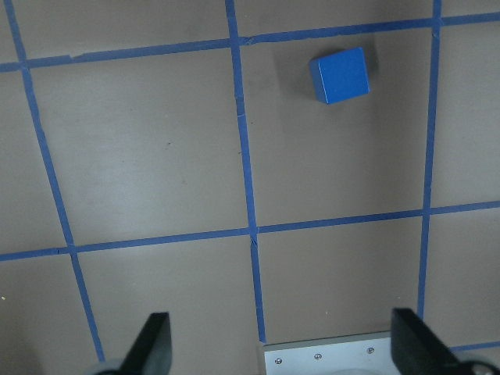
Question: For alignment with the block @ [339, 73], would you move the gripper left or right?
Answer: Right.

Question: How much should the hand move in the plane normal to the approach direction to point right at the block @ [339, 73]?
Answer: Right by 8.1 cm, up by 15.3 cm.

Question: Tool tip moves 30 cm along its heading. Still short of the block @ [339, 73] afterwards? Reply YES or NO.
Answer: NO.

